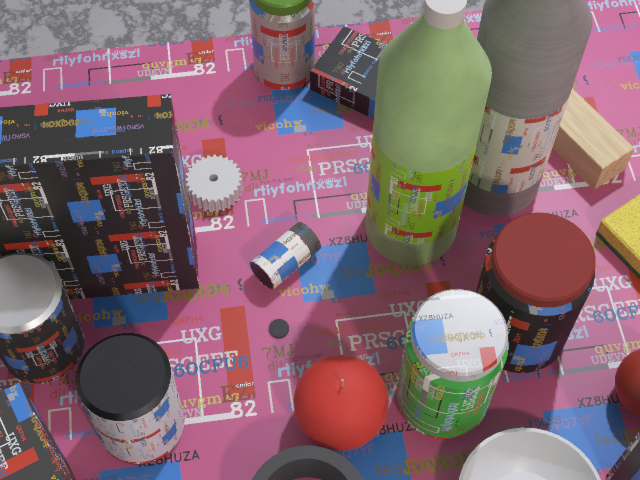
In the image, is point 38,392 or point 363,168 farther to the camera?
point 363,168

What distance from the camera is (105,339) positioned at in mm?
846

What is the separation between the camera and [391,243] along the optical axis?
985 millimetres

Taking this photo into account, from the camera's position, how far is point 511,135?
0.924 m

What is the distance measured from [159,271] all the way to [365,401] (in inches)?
8.95

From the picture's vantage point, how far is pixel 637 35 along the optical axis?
115.4cm

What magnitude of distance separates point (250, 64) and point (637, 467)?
567mm

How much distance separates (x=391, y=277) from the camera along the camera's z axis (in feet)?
3.283

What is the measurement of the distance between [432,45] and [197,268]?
13.21 inches

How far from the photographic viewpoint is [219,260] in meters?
1.009

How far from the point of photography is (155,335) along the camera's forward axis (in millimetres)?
968

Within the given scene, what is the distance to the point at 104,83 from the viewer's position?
1.115m

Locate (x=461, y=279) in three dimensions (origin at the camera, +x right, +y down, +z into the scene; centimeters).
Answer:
(13.2, 3.7, 100.0)

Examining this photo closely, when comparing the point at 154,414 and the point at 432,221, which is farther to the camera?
the point at 432,221

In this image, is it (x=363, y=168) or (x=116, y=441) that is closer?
(x=116, y=441)

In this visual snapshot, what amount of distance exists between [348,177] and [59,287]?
32.0 centimetres

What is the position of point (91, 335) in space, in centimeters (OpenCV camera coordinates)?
(-20.7, 8.6, 96.8)
